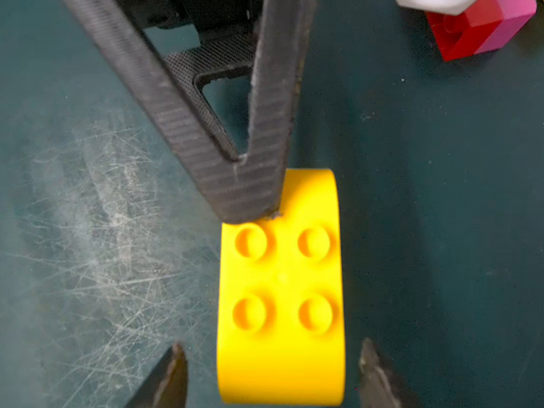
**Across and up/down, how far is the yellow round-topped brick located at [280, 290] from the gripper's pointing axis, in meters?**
right by 0.004 meters and up by 0.021 meters

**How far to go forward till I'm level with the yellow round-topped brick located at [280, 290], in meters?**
0.006 meters

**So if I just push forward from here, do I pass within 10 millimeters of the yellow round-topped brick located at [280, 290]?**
no

